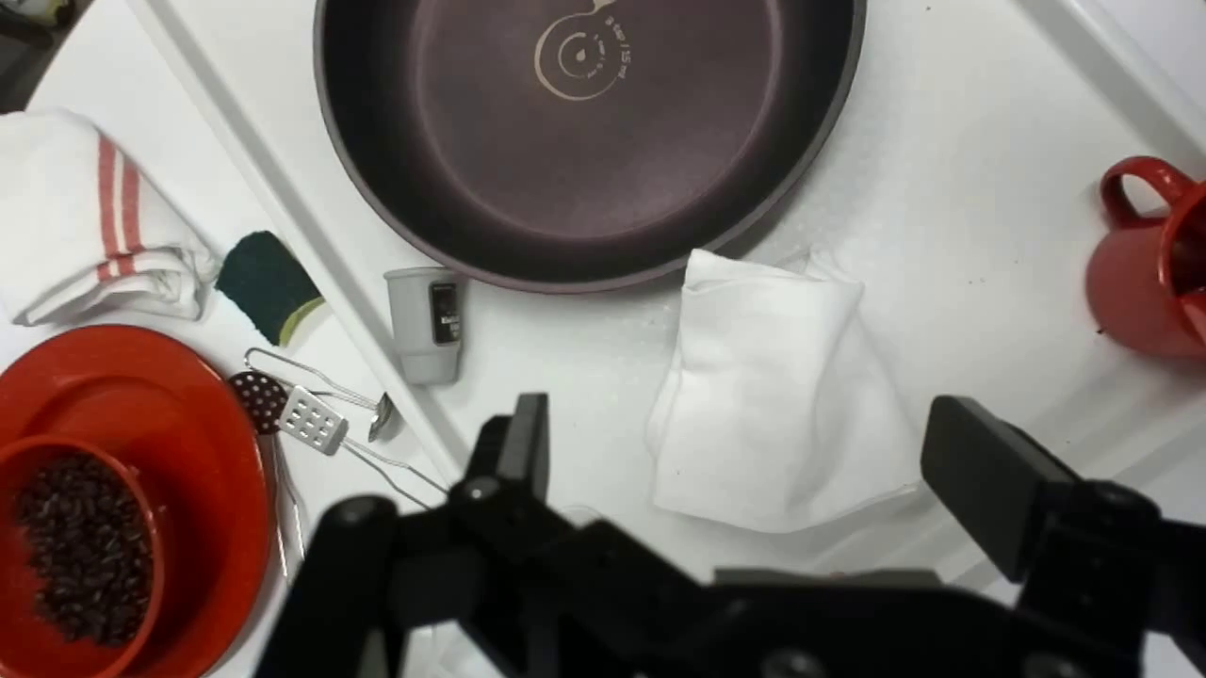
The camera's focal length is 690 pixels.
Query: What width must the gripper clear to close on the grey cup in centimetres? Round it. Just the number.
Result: 4
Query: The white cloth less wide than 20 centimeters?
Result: Yes
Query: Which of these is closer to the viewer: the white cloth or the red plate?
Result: white cloth
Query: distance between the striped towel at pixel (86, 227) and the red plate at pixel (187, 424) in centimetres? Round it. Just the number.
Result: 15
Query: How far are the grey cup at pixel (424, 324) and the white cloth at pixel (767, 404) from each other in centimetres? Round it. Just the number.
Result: 21
